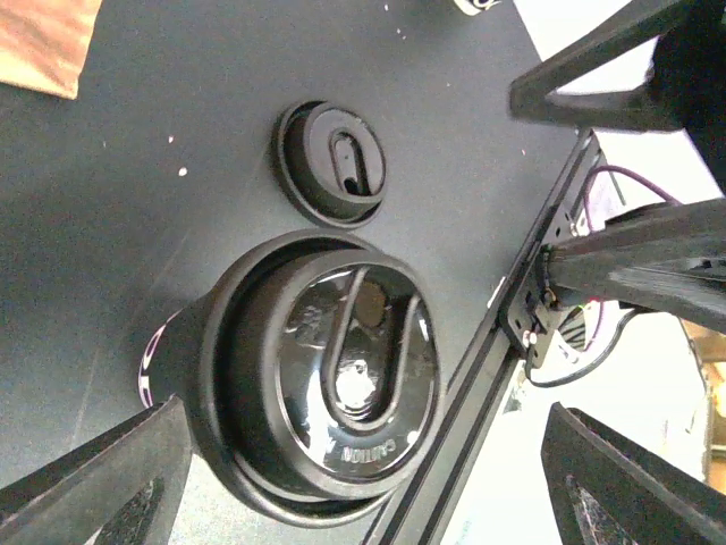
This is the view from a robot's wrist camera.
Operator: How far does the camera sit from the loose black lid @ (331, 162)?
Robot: About 27.2 cm from the camera.
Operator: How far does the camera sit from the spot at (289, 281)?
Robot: About 11.6 cm from the camera.
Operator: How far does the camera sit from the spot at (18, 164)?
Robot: About 18.2 cm from the camera.
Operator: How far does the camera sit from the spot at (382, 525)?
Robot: About 27.2 cm from the camera.
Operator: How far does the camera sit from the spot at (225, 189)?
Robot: About 24.2 cm from the camera.
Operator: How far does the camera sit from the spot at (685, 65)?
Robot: About 16.4 cm from the camera.
